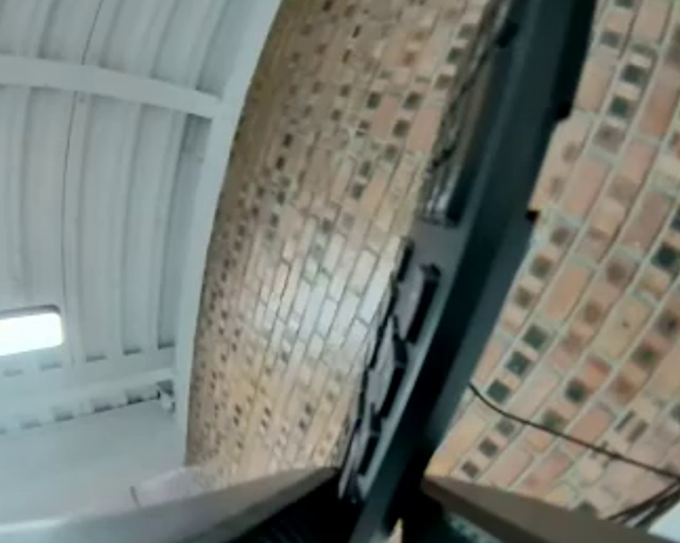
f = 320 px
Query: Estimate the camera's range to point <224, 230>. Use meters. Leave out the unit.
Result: 1.315
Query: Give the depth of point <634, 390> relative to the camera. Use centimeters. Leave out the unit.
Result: 38.0
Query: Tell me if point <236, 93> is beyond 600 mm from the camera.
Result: yep
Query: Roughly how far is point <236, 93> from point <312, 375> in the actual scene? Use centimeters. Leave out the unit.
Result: 117.6
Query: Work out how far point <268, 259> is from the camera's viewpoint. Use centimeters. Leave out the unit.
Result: 108.6
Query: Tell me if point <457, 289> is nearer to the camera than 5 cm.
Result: nope
